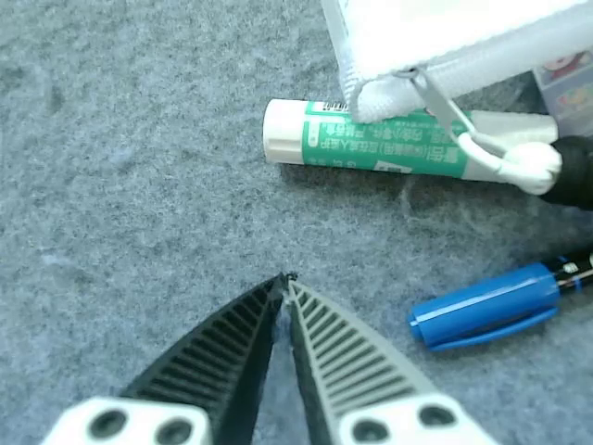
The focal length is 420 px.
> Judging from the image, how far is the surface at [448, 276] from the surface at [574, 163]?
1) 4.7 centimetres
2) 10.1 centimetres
1) 4.7 centimetres
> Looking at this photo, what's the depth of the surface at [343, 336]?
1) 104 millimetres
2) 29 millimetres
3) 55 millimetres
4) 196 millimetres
1) 104 millimetres
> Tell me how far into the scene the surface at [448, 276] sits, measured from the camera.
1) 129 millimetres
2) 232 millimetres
1) 129 millimetres
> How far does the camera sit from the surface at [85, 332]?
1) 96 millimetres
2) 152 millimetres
2) 152 millimetres
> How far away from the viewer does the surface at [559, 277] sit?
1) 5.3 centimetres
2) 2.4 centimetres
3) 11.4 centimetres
3) 11.4 centimetres
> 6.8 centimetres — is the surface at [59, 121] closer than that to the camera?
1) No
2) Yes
1) No
